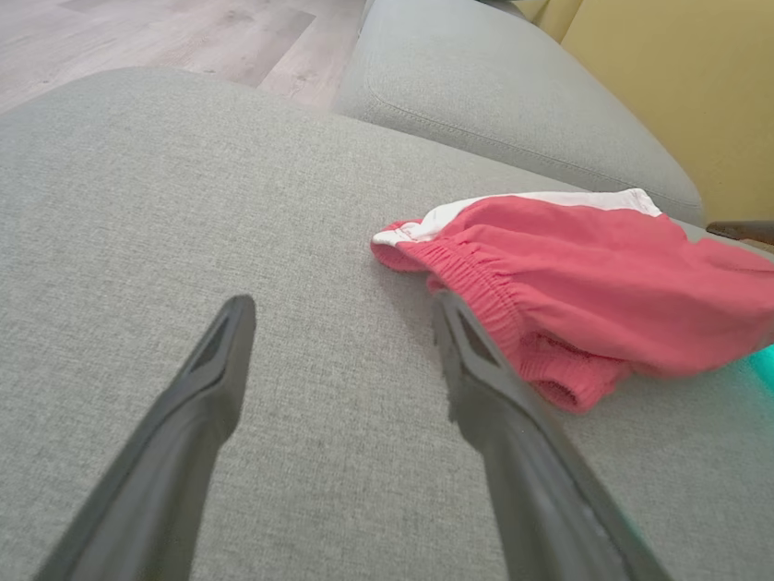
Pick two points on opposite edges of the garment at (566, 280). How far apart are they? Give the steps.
Actual size ≈ 16.4 cm
Edges: (432, 210), (724, 363)
Size in the image = √((724 − 432)² + (363 − 210)²) = 330 px
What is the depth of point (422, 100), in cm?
60.1
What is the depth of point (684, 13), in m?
0.879
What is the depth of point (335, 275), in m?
0.239
